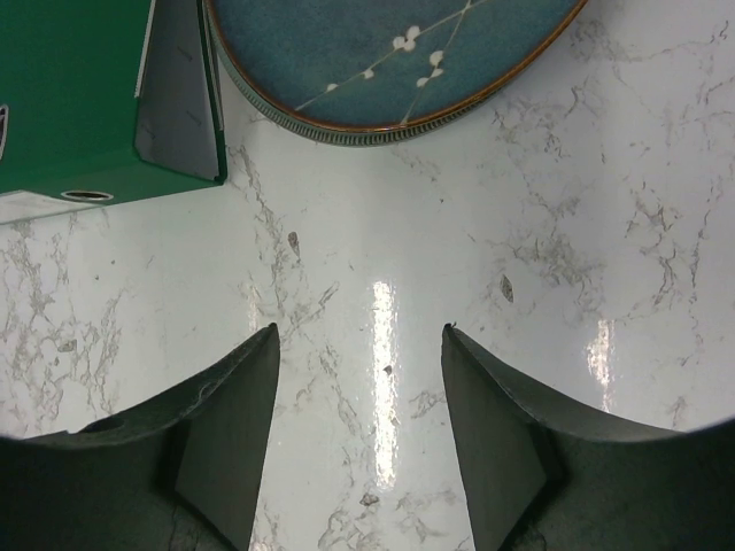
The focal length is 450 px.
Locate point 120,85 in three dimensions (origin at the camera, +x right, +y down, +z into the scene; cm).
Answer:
(-13.3, -10.4, 24.1)

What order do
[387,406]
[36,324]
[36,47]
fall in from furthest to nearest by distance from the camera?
[36,324], [36,47], [387,406]

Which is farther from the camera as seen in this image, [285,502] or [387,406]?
[285,502]

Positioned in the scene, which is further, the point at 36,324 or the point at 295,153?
the point at 36,324

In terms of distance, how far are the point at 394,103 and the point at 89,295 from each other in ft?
0.963

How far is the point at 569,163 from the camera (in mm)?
214

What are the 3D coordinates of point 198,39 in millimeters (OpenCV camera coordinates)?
(-109, -154, 289)

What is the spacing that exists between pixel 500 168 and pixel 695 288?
0.103 m

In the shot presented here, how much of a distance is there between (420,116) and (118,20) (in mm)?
188

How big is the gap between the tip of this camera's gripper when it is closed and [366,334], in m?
0.113

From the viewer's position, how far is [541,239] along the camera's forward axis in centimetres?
22.1

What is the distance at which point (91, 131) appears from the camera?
244 millimetres

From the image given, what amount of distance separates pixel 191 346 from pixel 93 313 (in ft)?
0.341

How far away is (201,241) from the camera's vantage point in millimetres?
307

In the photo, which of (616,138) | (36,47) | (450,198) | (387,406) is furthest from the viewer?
(36,47)

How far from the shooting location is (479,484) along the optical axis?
0.102 meters

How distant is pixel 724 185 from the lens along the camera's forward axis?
190 millimetres

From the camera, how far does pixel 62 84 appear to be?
0.262m

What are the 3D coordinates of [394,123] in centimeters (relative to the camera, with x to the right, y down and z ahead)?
(1.3, -7.1, 20.7)

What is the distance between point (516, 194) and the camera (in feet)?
0.735

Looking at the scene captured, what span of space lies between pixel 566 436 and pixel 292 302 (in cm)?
23.1

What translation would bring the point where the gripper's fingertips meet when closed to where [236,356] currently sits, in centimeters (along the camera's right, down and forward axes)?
(-3.2, 0.0, -3.3)

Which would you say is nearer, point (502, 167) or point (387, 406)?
point (502, 167)

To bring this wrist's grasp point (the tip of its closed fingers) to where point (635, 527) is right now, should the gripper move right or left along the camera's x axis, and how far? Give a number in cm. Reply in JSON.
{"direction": "right", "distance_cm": 3.2}

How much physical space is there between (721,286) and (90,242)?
0.407 m

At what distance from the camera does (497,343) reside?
23.2 cm

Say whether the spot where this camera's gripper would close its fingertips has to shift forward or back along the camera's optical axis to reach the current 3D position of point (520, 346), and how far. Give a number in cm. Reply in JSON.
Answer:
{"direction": "forward", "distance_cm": 7.9}
